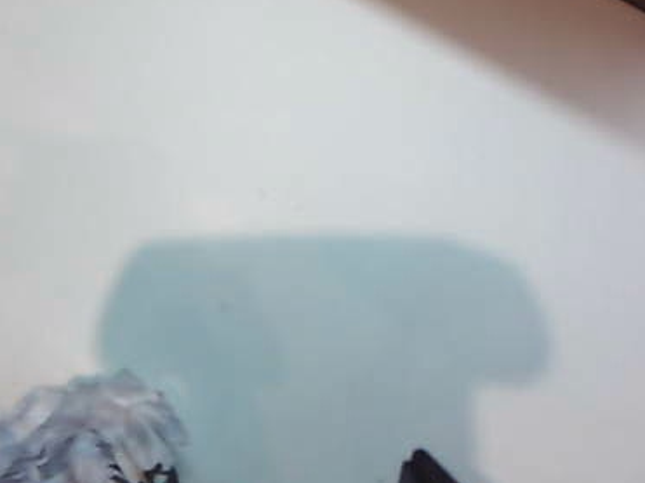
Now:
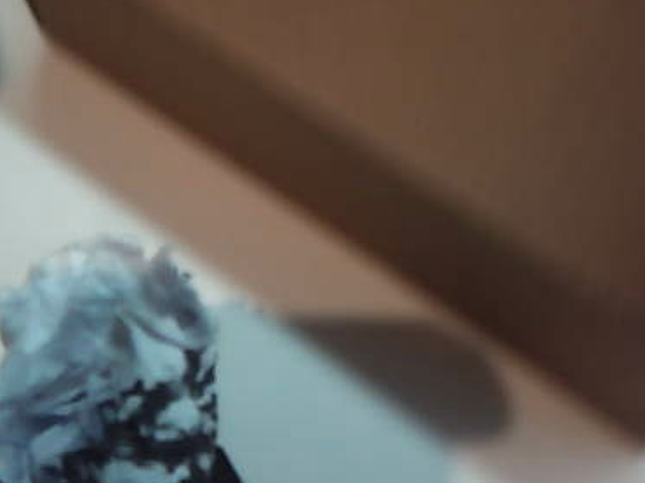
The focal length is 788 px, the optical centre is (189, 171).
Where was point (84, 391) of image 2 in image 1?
moved
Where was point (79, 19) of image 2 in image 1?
out of view
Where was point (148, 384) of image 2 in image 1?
moved
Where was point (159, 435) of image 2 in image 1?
moved
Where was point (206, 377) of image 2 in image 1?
on the gripper
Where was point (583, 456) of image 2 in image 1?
[641, 68]
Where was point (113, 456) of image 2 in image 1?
moved
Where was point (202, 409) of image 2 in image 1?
on the gripper
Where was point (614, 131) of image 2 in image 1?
out of view
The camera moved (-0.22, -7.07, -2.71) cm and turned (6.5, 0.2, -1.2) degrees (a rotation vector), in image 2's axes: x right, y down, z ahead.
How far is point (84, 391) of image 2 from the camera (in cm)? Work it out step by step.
Match in image 1: it moved, so can't triangulate
Estimated depth ≈ 10.0 cm
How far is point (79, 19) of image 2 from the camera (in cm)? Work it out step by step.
Match in image 1: out of view, so can't triangulate
Estimated depth ≈ 21.7 cm
